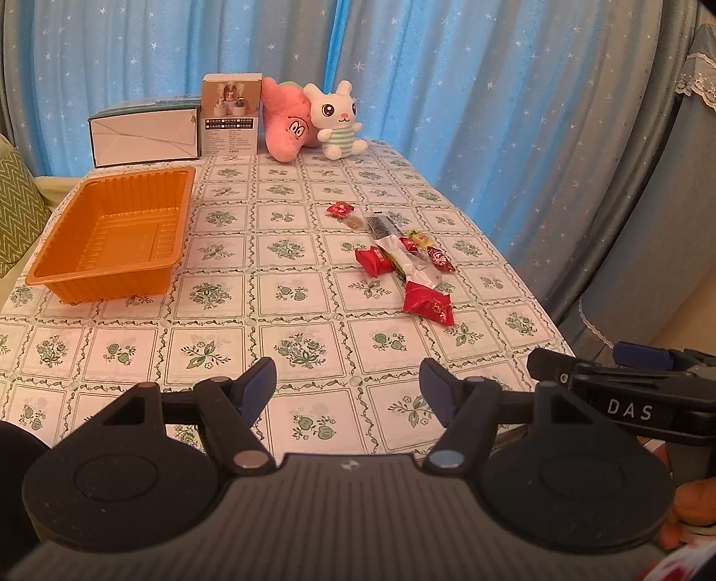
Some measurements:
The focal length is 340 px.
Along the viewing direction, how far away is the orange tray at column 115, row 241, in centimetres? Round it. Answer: 43 centimetres.
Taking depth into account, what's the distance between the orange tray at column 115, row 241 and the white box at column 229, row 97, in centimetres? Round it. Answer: 40 centimetres.
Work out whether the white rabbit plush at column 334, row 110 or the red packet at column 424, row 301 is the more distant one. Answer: The white rabbit plush.
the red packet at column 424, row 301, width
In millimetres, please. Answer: 36 millimetres.
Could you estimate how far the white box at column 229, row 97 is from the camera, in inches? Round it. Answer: 24 inches.
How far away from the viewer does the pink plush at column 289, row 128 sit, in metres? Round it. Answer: 0.70 metres.
